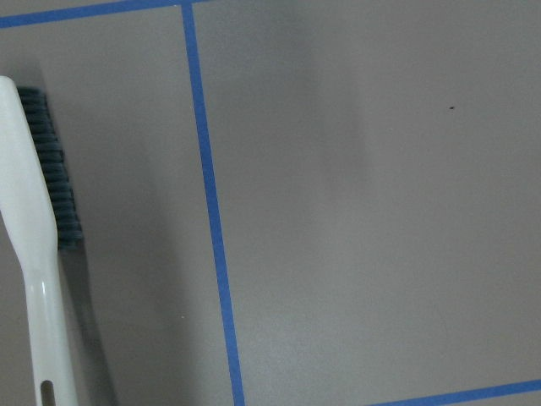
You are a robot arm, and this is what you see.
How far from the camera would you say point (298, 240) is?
358mm from the camera.
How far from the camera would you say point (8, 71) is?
353mm from the camera.
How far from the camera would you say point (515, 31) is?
360mm from the camera.
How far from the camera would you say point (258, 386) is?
358mm from the camera.
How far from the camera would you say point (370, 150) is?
359mm from the camera.
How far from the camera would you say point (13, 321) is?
355mm from the camera.
